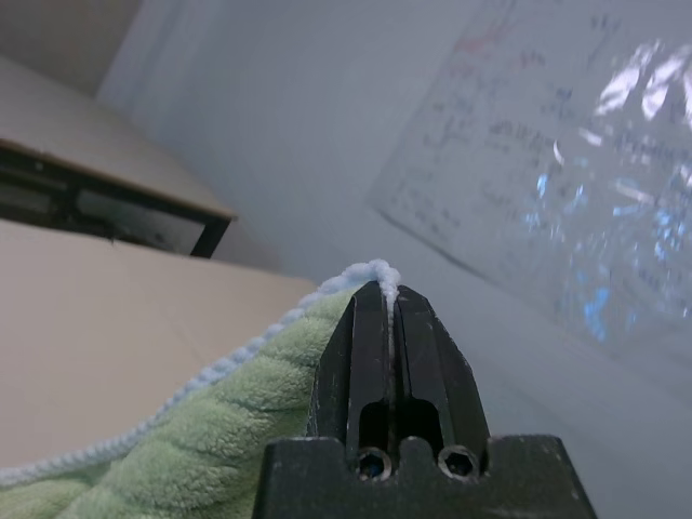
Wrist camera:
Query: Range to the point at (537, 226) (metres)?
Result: 1.25 metres
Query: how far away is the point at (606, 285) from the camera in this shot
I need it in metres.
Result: 1.14 metres
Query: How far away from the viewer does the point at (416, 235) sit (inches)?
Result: 57 inches
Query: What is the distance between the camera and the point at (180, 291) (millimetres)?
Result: 698 millimetres
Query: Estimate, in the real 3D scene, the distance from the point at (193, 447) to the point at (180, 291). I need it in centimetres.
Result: 64 centimetres
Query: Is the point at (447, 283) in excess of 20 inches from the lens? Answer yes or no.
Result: Yes
